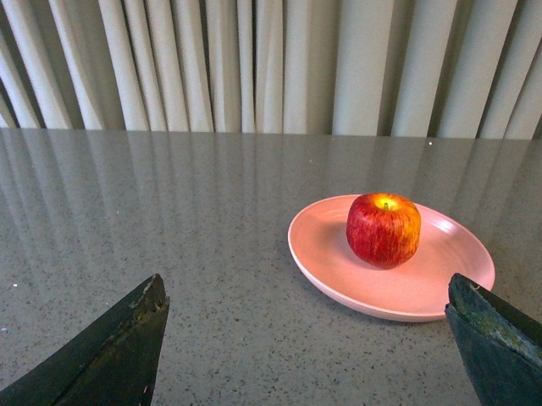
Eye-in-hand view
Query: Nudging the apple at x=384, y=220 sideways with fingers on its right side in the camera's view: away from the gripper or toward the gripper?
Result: toward the gripper
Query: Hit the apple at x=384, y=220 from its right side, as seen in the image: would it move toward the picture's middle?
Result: yes
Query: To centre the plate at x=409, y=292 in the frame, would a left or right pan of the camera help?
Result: right
